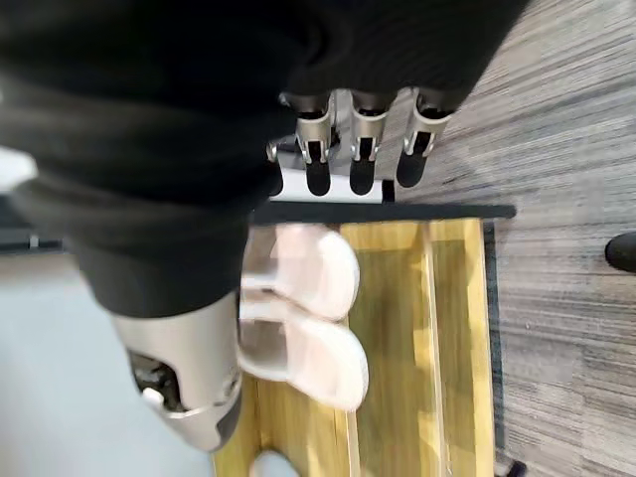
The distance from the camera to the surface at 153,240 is 5 cm.
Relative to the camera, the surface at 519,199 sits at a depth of 56 cm.
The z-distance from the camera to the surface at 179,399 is 9 cm.
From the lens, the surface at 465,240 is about 55 cm away.
